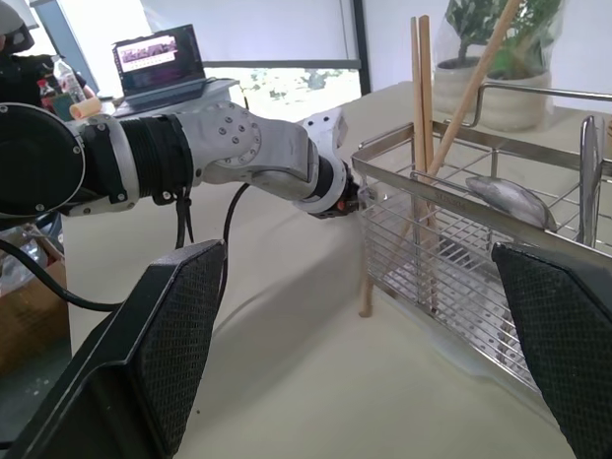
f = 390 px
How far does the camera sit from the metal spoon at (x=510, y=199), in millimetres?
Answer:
202 millimetres
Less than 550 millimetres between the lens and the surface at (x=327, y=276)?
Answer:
Yes
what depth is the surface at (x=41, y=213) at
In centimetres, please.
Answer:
21.5 centimetres
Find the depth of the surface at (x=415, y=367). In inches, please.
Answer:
11.5 inches
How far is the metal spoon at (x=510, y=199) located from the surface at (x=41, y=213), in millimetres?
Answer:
257 millimetres
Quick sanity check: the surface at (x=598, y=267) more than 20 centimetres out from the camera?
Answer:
No
